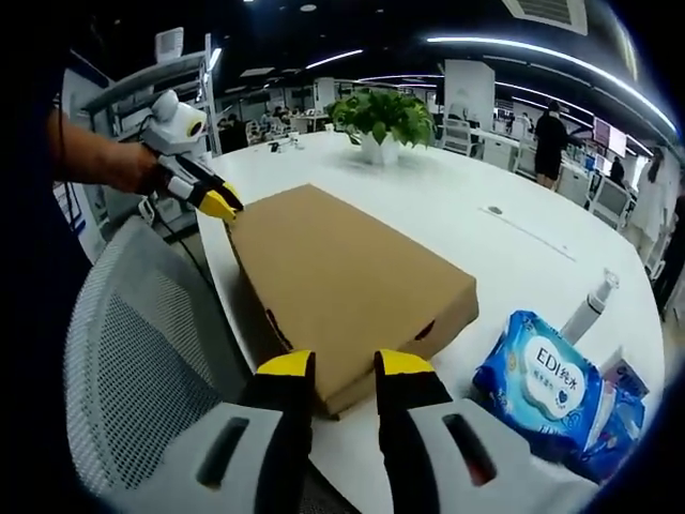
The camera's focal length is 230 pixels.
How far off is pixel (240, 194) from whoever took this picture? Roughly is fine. Its depth is about 0.6 meters.
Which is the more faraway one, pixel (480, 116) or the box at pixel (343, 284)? I think pixel (480, 116).
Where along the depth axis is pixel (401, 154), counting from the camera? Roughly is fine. Approximately 0.9 meters.
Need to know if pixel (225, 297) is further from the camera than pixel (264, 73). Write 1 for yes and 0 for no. 0
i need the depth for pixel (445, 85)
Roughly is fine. Around 4.0 meters.
